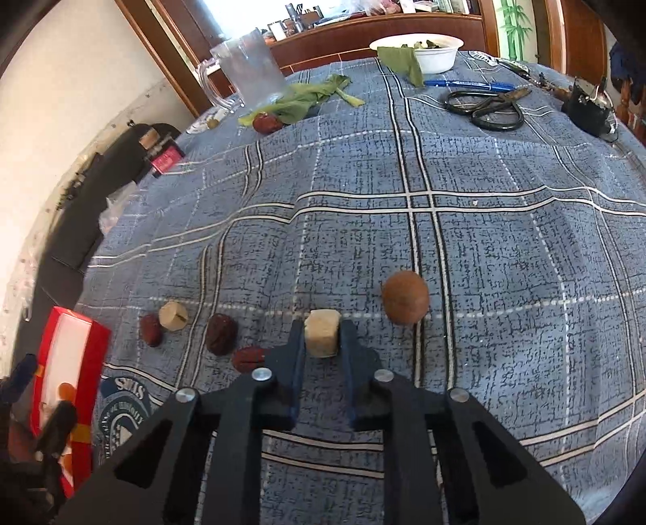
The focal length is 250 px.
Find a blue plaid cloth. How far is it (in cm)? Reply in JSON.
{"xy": [464, 242], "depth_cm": 12.7}
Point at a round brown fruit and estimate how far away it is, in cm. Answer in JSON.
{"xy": [405, 297], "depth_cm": 10.6}
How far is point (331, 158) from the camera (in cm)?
19.5
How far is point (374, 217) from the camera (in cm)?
15.7
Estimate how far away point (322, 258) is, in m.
0.15
